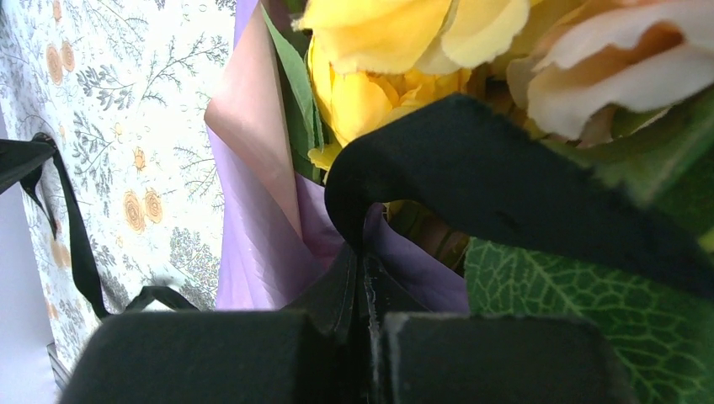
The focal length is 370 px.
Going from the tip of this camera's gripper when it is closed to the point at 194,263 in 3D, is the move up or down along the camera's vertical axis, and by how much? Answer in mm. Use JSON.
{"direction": "down", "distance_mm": 23}

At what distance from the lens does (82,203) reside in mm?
385

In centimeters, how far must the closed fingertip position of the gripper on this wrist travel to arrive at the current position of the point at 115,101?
26.3

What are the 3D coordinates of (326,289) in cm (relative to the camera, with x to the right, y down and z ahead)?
(-0.9, 2.1, 9.3)

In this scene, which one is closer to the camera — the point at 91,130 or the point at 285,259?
the point at 285,259

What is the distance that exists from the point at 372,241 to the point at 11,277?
73.3cm

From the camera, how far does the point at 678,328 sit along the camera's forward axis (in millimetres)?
55

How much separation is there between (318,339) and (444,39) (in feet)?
0.194

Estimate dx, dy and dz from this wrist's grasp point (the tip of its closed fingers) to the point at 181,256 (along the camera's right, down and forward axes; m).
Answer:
(-0.136, 0.020, 0.128)

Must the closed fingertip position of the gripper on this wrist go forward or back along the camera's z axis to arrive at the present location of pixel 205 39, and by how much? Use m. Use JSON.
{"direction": "forward", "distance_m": 0.058}

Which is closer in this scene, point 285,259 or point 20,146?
point 285,259

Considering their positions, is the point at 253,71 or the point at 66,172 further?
the point at 66,172

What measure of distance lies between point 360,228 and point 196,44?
0.171m

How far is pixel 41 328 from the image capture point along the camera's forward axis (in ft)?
2.061

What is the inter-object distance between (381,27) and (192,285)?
26.2 centimetres

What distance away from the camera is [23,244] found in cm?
58.5

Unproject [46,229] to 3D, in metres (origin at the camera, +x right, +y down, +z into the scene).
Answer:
(-0.427, 0.031, 0.490)

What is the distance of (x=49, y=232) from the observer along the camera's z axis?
19.10 inches

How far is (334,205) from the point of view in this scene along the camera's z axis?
10.5cm

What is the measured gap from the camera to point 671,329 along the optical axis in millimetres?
55

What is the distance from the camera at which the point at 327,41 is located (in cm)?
7.7

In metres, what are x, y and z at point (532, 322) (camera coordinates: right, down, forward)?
(0.016, 0.011, 0.033)

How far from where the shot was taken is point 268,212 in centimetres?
12.2

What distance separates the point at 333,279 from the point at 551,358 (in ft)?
0.242

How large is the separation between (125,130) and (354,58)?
288 millimetres

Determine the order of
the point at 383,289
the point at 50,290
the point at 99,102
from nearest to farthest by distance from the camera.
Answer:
the point at 383,289 < the point at 99,102 < the point at 50,290

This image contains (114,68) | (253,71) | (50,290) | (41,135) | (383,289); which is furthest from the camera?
(50,290)
